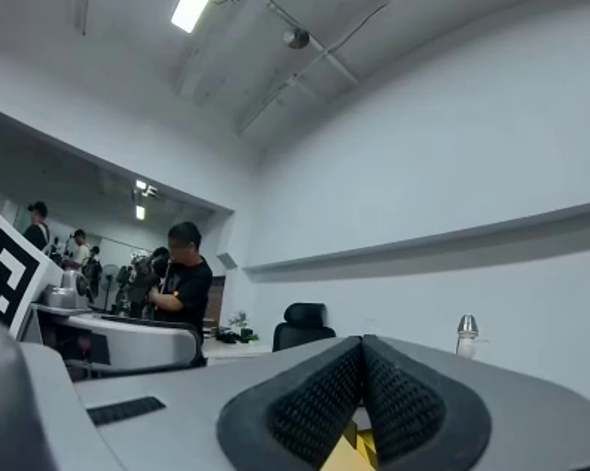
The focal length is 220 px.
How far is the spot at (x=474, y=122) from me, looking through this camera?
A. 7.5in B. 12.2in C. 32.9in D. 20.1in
C
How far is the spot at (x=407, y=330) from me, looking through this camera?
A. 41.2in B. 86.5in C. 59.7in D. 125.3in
A
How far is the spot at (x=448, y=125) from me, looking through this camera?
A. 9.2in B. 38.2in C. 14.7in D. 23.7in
B
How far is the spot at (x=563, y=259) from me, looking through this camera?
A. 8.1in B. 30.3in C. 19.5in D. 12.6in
C
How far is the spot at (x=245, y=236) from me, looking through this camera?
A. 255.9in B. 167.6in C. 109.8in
C
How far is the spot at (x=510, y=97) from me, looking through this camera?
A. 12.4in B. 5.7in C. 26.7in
C
